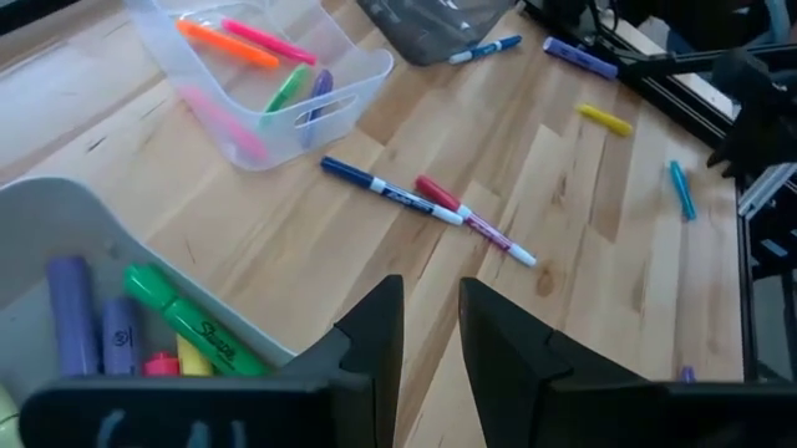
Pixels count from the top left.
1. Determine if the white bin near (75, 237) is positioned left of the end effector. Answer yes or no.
Yes.
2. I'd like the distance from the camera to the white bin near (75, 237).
22.7 centimeters.
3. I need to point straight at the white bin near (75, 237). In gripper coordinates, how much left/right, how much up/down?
19.6 centimeters to the left, 2.7 centimeters down.
